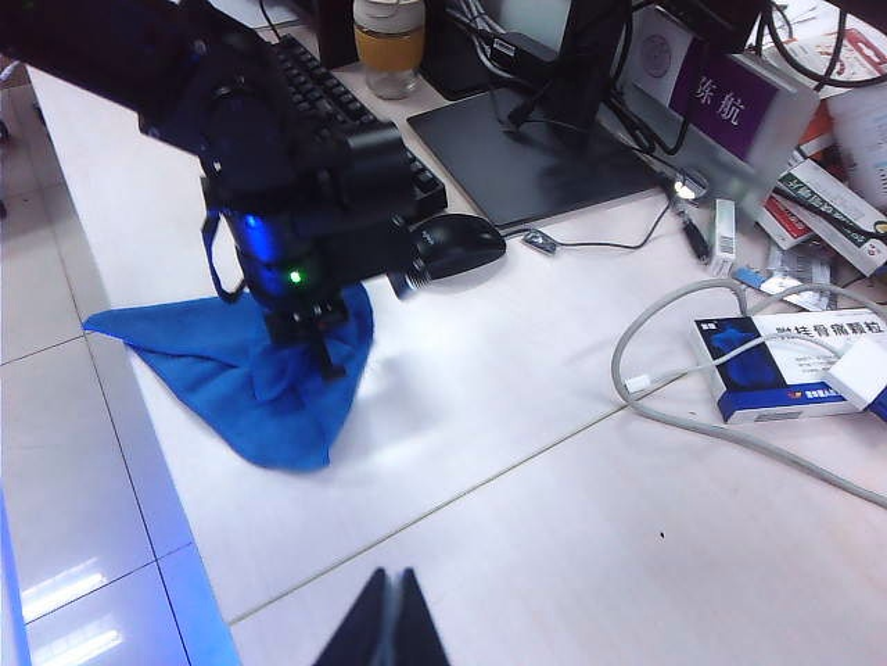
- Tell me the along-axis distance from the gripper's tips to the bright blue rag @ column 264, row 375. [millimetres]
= 343
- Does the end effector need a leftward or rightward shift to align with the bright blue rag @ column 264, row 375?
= left
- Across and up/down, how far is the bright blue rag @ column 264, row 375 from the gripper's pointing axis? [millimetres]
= 147 to the left; 210 down
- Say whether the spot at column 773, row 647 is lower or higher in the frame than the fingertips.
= lower
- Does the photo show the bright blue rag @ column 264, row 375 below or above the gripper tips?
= above
